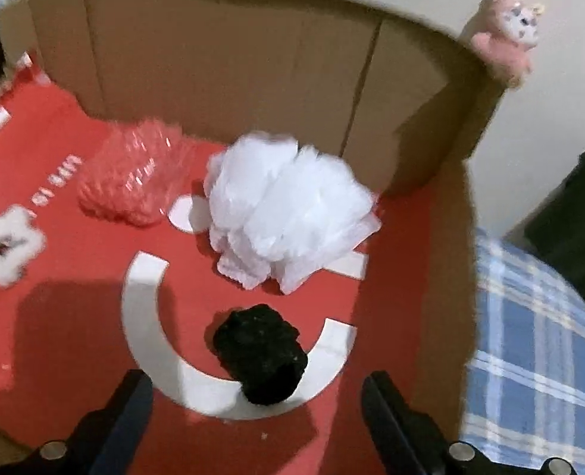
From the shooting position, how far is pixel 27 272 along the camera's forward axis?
186 millimetres

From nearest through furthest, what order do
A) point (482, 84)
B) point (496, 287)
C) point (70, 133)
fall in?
1. point (482, 84)
2. point (496, 287)
3. point (70, 133)

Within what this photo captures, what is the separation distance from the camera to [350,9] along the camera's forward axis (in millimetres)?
185

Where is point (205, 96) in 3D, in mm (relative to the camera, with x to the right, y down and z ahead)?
(-62, -107, 257)

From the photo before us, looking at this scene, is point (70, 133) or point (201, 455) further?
point (70, 133)

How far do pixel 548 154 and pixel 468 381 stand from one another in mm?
1123

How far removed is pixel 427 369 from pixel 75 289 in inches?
7.72

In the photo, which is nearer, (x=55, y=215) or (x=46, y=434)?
(x=46, y=434)

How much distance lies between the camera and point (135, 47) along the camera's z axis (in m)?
0.233

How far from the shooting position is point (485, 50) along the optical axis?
28.56 inches

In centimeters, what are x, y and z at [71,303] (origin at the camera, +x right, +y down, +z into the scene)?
(-12.6, 3.5, 18.1)

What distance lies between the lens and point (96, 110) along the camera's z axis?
0.936ft

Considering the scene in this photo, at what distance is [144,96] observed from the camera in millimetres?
266

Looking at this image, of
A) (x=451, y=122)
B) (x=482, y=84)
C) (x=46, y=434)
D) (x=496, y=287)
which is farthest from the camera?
(x=496, y=287)

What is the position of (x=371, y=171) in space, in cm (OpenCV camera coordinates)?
(5.9, -4.9, 26.6)

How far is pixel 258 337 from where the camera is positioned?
163 mm

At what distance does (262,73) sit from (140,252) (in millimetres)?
143

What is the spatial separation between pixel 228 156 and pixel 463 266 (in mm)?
130

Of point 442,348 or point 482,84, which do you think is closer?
point 442,348

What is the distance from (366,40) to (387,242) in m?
0.135

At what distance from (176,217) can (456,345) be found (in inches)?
7.17

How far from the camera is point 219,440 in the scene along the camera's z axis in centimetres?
15.4

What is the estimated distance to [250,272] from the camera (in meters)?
0.201
